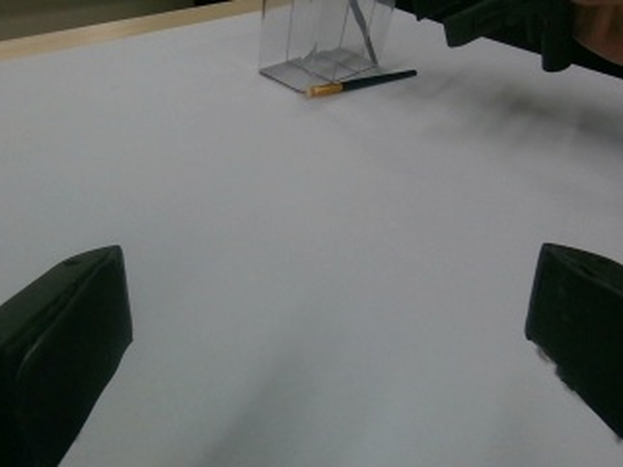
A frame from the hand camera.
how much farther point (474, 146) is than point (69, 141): 8 centimeters.
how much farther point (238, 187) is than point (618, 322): 19 centimeters.
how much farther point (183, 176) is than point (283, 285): 5 centimeters.
